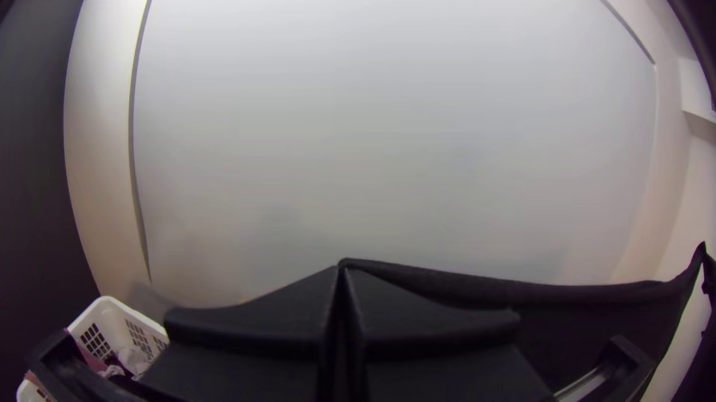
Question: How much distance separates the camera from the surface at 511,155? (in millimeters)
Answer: approx. 464 mm

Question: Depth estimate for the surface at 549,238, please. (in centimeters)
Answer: approx. 55.4 cm

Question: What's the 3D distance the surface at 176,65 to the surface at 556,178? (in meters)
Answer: approx. 0.987 m

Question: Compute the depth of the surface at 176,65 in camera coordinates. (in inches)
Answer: approx. 18.1 in

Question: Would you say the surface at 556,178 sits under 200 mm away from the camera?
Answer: no

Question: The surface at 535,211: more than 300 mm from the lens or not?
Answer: yes

